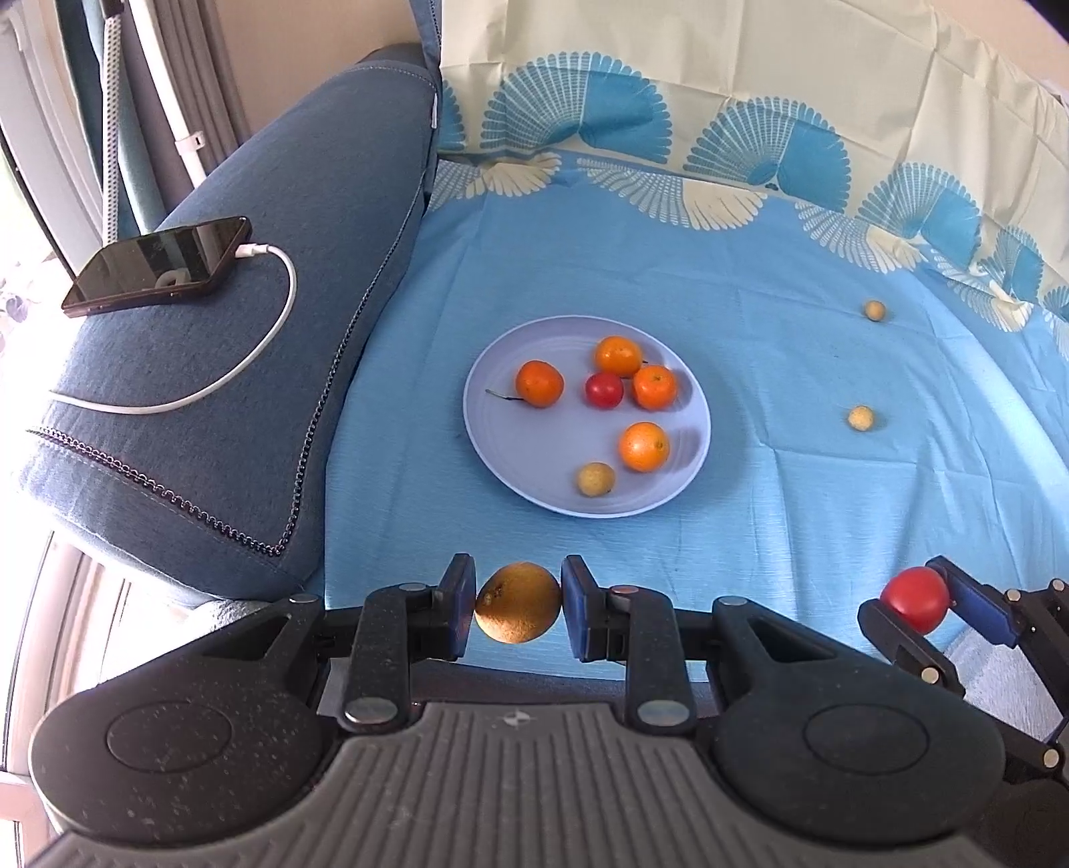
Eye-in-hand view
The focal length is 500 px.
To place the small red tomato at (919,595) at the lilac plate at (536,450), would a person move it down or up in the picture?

up

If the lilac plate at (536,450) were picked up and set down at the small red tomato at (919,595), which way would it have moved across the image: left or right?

right

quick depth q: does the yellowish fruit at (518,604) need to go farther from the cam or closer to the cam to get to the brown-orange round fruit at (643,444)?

farther

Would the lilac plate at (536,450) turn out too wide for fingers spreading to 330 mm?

no

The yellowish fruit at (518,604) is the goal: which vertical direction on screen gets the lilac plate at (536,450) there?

down

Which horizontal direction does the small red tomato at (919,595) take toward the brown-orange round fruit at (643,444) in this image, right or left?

left

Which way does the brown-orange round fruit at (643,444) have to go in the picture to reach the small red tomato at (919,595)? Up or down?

down

